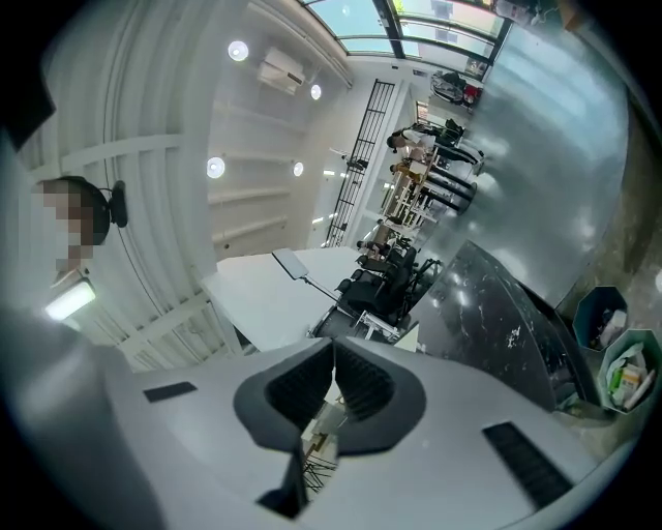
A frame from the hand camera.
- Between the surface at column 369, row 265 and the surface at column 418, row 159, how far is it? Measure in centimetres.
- 190.5cm.
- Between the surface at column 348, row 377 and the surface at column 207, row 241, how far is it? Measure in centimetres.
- 204.6cm.
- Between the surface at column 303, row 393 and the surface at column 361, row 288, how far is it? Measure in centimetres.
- 234.2cm.
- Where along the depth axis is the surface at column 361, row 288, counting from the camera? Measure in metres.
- 2.343m.
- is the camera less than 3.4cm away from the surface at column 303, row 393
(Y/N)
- N.
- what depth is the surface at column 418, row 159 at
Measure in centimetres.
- 202.6cm.
